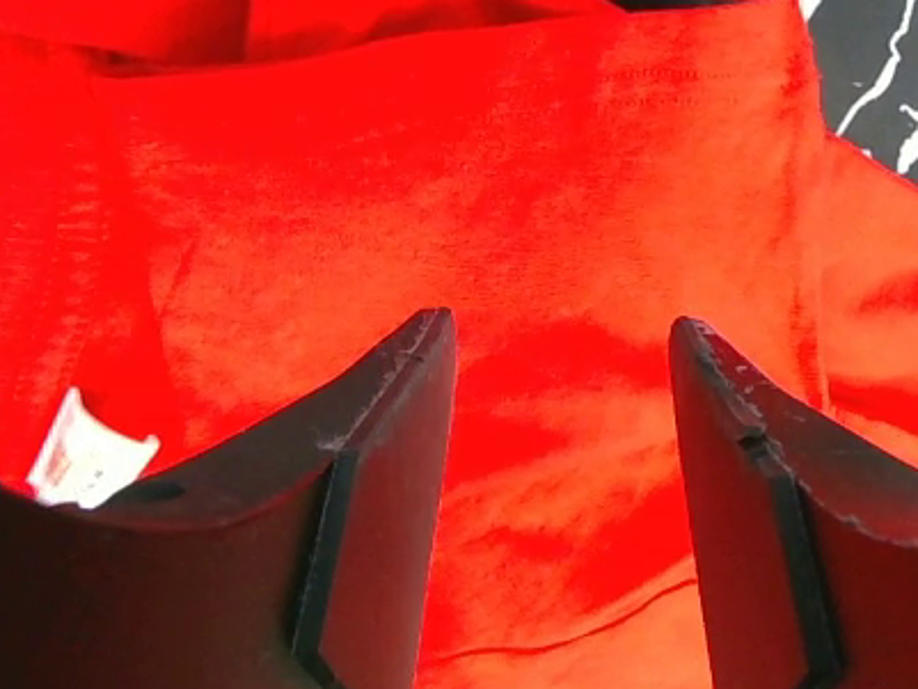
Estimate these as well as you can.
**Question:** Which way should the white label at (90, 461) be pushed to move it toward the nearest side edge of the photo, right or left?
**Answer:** left

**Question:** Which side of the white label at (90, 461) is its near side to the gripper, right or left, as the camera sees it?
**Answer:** right

